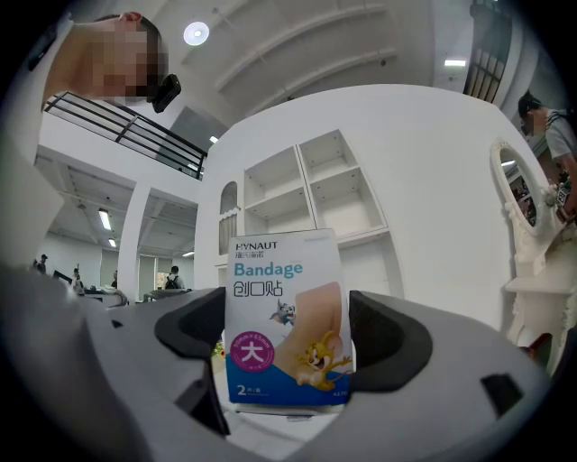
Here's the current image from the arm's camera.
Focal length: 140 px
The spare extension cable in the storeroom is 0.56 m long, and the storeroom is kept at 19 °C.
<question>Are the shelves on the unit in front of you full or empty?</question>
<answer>Mostly empty</answer>
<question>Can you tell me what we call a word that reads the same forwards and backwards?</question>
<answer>A palindrome</answer>
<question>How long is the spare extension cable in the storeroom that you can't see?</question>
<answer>The spare extension cable is 0.56 m long.</answer>
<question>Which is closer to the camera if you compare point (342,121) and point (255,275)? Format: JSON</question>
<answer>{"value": "point (255,275)"}</answer>
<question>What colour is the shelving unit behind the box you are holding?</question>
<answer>White</answer>
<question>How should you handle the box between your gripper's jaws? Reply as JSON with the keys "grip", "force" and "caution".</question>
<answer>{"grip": "hold it by its two opposite sides", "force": "gentle", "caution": "avoid crushing the thin packaging"}</answer>
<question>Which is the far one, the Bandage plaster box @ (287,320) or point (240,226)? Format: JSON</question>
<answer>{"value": "point (240,226)"}</answer>
